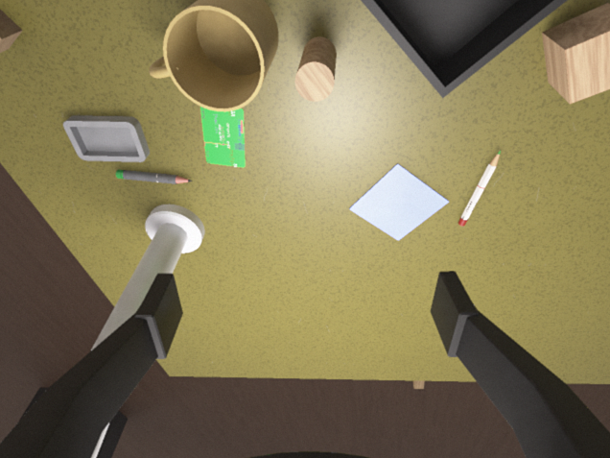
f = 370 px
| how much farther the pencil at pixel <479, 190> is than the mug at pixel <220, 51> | 0.084 metres. |
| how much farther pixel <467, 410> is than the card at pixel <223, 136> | 1.857 metres. |
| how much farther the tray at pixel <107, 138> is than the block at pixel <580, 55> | 0.168 metres. |
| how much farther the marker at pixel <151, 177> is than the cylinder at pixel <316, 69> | 0.186 metres. |
